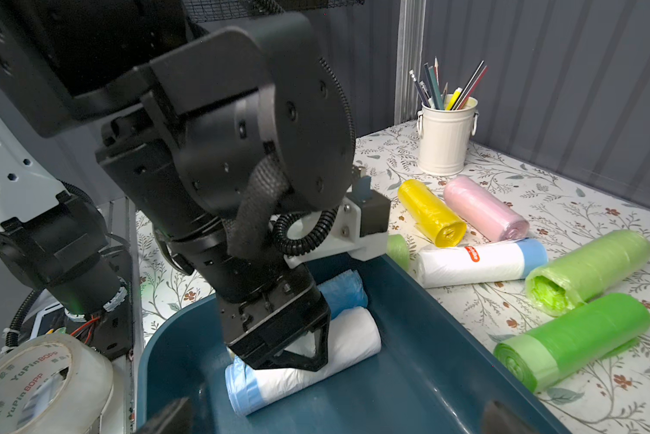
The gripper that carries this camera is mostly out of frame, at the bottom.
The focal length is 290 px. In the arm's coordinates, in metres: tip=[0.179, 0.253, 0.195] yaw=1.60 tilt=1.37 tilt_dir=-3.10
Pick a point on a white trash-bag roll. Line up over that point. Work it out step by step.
White trash-bag roll: pixel (258, 388)
Going straight down, the gripper lands: below the image
Error right in the image: about -0.081 m
Error up in the image: about 0.088 m
Image right, in the arm's axes = (cos(yaw), sin(yaw)) = (cos(1.60), sin(1.60)) = (-0.029, 1.000)
Image up, in the arm's axes = (-sin(yaw), cos(yaw)) = (-1.000, -0.029)
Move = error right * image right + error up * image up = -0.081 * (-0.029, 1.000) + 0.088 * (-1.000, -0.029) = (-0.086, -0.084) m
Target = tip + move = (0.179, 0.253) + (-0.086, -0.084) = (0.093, 0.169) m
Length of the move = sqrt((-0.086)^2 + (-0.084)^2) = 0.120 m
Lined up already (within 0.02 m)? 0.120 >= 0.02, so no
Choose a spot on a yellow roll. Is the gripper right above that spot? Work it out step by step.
Yellow roll: pixel (440, 224)
Going straight down, the gripper lands: below the image
Error right in the image: about 0.128 m
Error up in the image: about 0.297 m
Image right, in the arm's axes = (cos(yaw), sin(yaw)) = (cos(1.60), sin(1.60)) = (-0.029, 1.000)
Image up, in the arm's axes = (-sin(yaw), cos(yaw)) = (-1.000, -0.029)
Move = error right * image right + error up * image up = 0.128 * (-0.029, 1.000) + 0.297 * (-1.000, -0.029) = (-0.301, 0.119) m
Target = tip + move = (0.179, 0.253) + (-0.301, 0.119) = (-0.122, 0.372) m
Length of the move = sqrt((-0.301)^2 + 0.119^2) = 0.324 m
Lined up (within 0.02 m)? 0.324 >= 0.02, so no
